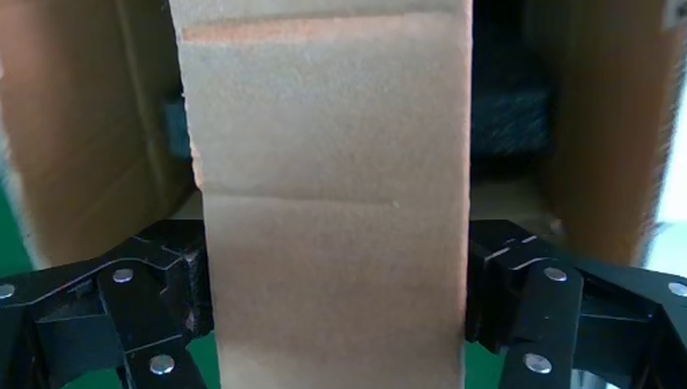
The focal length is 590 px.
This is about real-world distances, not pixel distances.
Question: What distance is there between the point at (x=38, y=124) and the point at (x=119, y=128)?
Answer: 0.092m

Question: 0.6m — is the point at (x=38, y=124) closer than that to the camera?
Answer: yes

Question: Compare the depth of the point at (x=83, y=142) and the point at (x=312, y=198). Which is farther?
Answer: the point at (x=83, y=142)

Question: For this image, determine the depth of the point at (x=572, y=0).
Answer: 0.368m

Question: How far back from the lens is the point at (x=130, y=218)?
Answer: 0.392m

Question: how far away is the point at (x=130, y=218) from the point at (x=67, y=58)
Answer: 0.123m

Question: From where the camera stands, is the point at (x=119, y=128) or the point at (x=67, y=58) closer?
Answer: the point at (x=67, y=58)

